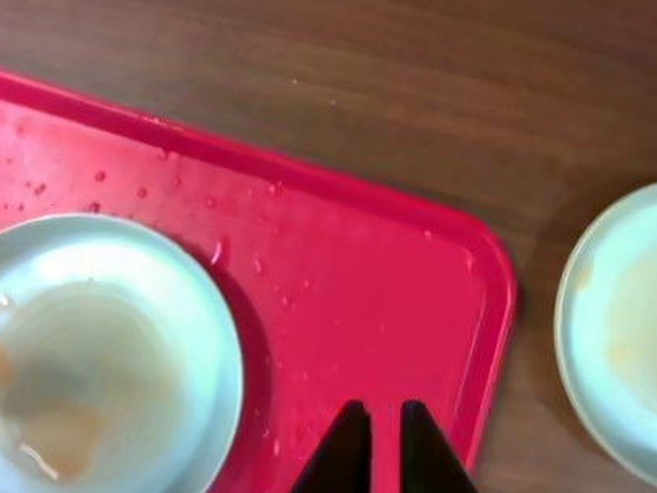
Work out how far the spot at pixel 432,76 is from the camera's viewpoint. [cm] Number only.
32.9
how far between the spot at pixel 363,310 and the spot at pixel 465,397
[cm] Number only.
7.8
What is the direct line distance between the spot at pixel 466,134 and the spot at pixel 432,76? [cm] Number only.
4.4
Camera distance of the spot at pixel 363,310? [cm] Number only.
31.0
What depth would a depth sensor at the camera report for the spot at pixel 389,251? [cm] Number only.
31.4
Along the viewing direction, how far away is the spot at pixel 172,320? [cm] Number only.
31.1
